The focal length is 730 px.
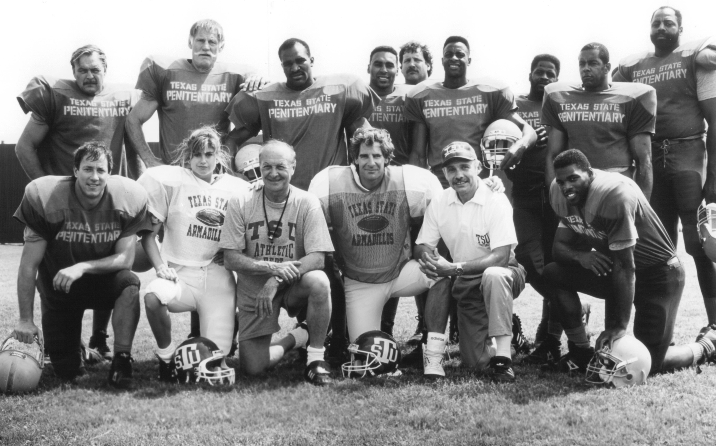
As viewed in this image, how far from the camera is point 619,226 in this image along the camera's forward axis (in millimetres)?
4862

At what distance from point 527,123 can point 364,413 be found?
126 inches

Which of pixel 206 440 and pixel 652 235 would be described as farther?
pixel 652 235

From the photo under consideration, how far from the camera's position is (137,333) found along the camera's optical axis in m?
7.18

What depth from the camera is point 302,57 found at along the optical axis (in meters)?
6.19

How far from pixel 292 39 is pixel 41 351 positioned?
313 cm

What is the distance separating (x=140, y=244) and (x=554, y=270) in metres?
3.49

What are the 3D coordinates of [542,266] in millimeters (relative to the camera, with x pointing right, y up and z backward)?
(1596, -374, -6312)

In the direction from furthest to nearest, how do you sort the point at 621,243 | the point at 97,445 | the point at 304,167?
the point at 304,167
the point at 621,243
the point at 97,445

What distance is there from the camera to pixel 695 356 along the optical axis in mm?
5302

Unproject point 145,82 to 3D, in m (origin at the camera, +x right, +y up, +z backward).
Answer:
(-1.82, 1.20, -6.29)

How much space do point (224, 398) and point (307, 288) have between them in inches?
40.3

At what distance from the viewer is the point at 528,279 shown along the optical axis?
636 centimetres

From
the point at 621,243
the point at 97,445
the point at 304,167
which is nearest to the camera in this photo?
the point at 97,445

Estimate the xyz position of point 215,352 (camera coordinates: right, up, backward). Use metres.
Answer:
(-0.99, -0.90, -5.10)

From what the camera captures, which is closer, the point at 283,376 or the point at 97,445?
the point at 97,445

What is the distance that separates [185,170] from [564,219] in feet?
9.61

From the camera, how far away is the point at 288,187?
17.9 ft

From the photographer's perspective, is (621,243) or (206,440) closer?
(206,440)

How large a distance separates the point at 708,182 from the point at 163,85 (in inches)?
183

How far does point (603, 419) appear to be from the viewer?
13.1 feet

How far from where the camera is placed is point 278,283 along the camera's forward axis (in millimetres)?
5243

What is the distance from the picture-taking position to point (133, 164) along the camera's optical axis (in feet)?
22.2
